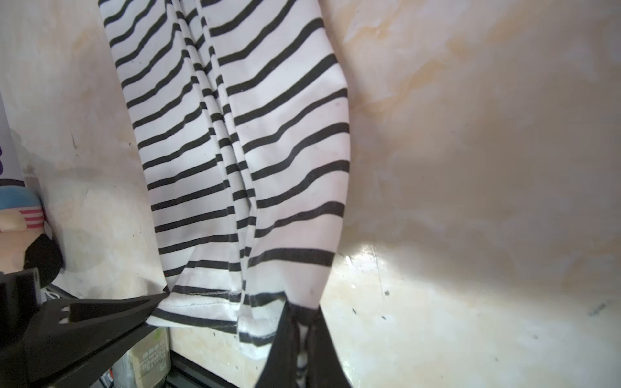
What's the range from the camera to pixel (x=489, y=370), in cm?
10.9 centimetres
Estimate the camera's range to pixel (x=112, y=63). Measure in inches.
8.6 inches
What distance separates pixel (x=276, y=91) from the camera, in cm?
12.6 centimetres
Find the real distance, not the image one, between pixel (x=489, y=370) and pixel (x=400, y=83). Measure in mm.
142 millimetres
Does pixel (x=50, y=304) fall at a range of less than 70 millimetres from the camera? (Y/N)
N
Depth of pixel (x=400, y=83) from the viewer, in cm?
10.7 centimetres
